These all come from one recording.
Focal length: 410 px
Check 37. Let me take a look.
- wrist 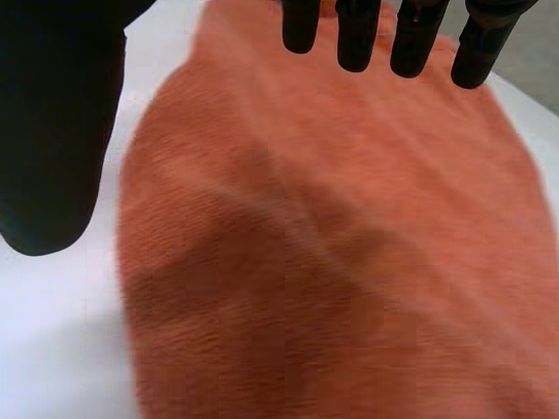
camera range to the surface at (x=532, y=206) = 14.6 inches
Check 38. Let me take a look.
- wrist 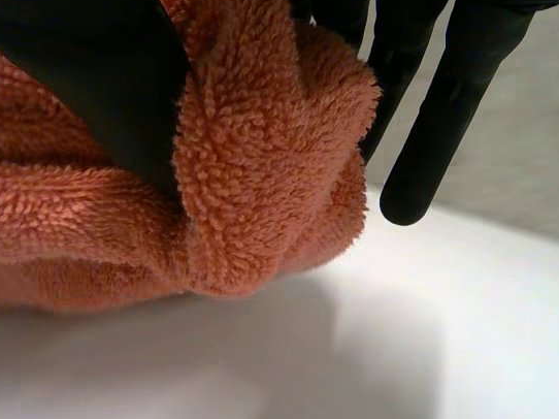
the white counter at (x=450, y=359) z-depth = 8.4 inches
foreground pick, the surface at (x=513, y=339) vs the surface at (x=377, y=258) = the surface at (x=513, y=339)
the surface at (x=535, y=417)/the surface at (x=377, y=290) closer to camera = the surface at (x=535, y=417)
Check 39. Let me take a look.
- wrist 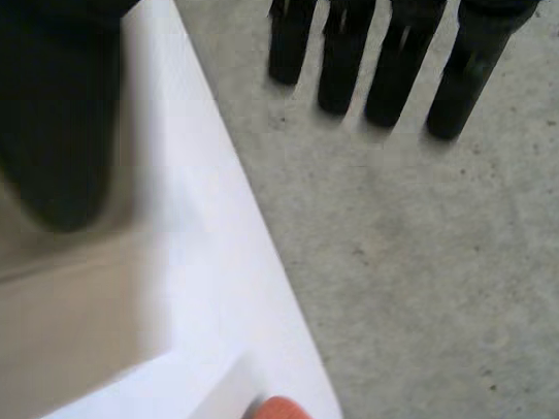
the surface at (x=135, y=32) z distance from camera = 15.9 inches
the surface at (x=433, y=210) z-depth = 20.1 inches
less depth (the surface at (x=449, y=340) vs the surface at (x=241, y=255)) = the surface at (x=241, y=255)
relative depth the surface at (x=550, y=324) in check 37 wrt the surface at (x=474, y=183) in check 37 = -4.0 inches
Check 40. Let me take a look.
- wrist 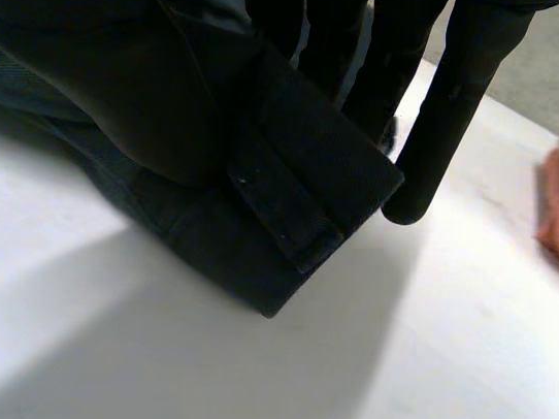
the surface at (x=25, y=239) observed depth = 4.4 inches
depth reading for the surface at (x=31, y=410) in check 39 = 7.0 inches
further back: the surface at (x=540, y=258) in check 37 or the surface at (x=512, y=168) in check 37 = the surface at (x=512, y=168) in check 37
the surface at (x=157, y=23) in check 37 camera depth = 16.3 inches
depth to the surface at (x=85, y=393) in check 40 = 3.5 inches
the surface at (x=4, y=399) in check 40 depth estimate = 3.2 inches
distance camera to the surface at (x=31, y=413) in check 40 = 3.2 inches
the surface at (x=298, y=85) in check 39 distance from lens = 20.7 inches
